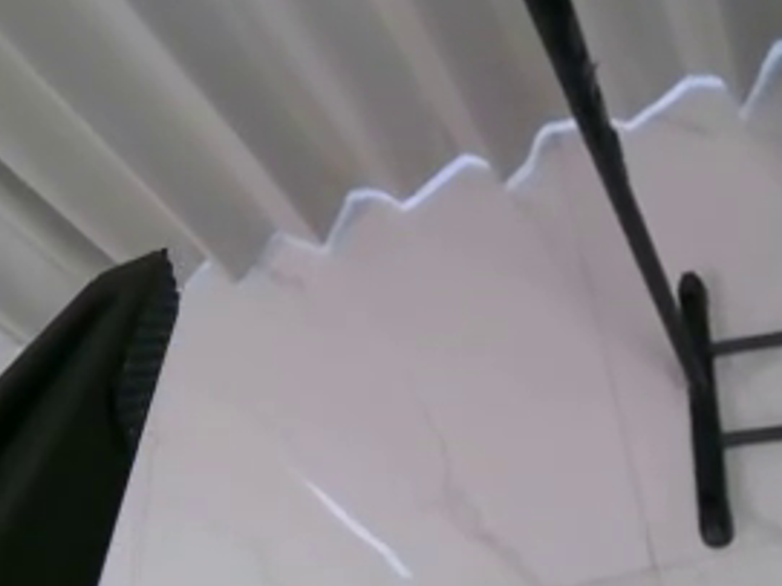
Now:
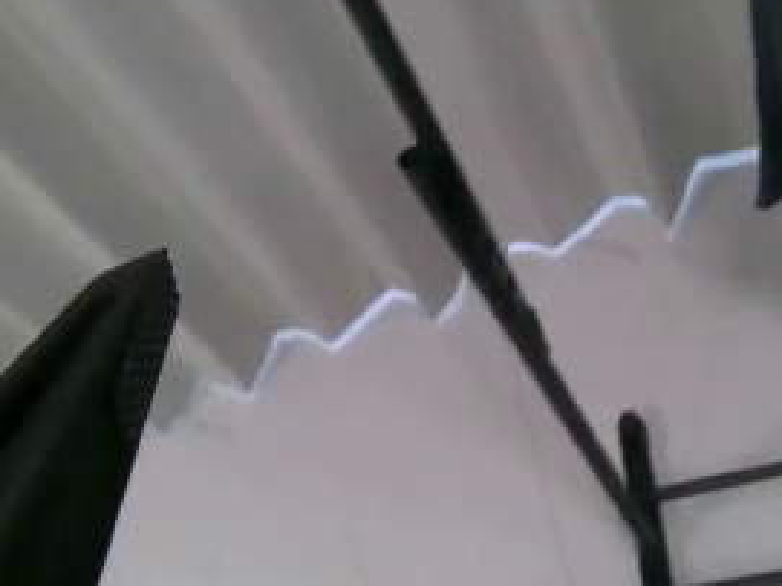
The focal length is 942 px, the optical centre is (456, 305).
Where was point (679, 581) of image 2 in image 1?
[727, 427]
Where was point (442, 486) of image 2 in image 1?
[505, 335]
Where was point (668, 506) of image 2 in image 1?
[721, 361]
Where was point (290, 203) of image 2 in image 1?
[375, 56]
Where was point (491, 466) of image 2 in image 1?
[553, 319]
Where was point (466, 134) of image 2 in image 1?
out of view
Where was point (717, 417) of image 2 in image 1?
[776, 282]
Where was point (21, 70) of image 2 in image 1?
out of view
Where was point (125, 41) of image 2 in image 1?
out of view
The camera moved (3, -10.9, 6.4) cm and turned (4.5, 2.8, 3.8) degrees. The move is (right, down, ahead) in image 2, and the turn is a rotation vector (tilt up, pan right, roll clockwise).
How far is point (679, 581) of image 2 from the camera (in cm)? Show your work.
In image 1: (727, 427)
Lens distortion: small
Without the rotation = (727, 427) rotated by (-4.5, -2.8, -3.8) degrees = (691, 484)
Parallax in y = 484 - 581 = -97 px
Pixels from centre = 484 - 305 = 179 px
Depth = (focal length × move down - pixels from centre × move ahead) / parallax = (942 × (-10.9) - 179 × 6.4) / (-97) = (-10267.8 - 1145.6) / (-97) = -11413.4 / (-97) = 117.7 cm
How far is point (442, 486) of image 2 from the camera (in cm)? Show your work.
In image 1: (505, 335)
Lens distortion: small
Without the rotation = (505, 335) rotated by (-4.5, -2.8, -3.8) degrees = (463, 407)
Parallax in y = 407 - 486 = -79 px
Pixels from centre = 407 - 305 = 102 px
Depth = (focal length × move down - pixels from centre × move ahead) / parallax = (942 × (-10.9) - 102 × 6.4) / (-79) = (-10267.8 - 652.8) / (-79) = -10920.6 / (-79) = 138.2 cm
